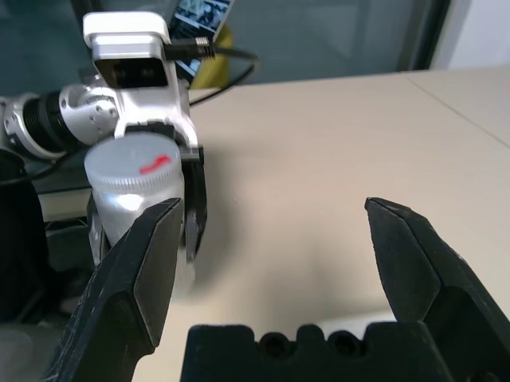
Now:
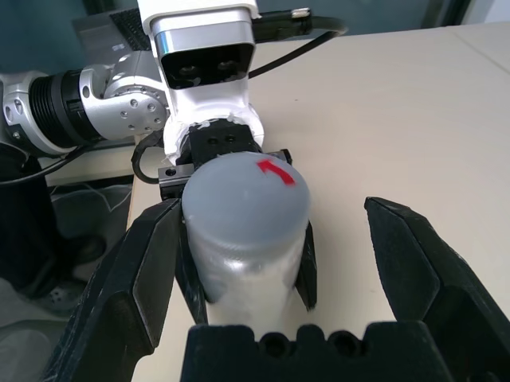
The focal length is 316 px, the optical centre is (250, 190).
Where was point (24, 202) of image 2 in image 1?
[17, 231]
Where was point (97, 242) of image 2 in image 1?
[86, 275]
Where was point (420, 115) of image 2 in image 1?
[367, 136]
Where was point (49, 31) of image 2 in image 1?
[54, 79]
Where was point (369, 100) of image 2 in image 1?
[324, 125]
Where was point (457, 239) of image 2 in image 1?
hidden
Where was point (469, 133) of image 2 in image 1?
[408, 148]
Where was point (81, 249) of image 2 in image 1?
[71, 282]
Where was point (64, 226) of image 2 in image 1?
[55, 260]
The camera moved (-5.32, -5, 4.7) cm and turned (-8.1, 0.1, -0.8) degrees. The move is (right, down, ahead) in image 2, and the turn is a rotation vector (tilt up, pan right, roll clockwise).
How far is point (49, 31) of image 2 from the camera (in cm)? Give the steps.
Same point in image 1: (54, 79)
Lens distortion: small
With the camera's turn undone = (54, 79) rotated by (8.1, -0.1, 0.8) degrees = (43, 23)
Parallax in y = 23 - 31 = -8 px, too small to triangulate
Depth by eye ≈ 109.3 cm
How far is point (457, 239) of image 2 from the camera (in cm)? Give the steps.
Same point in image 1: hidden, so can't triangulate
Depth by eye ≈ 30.6 cm
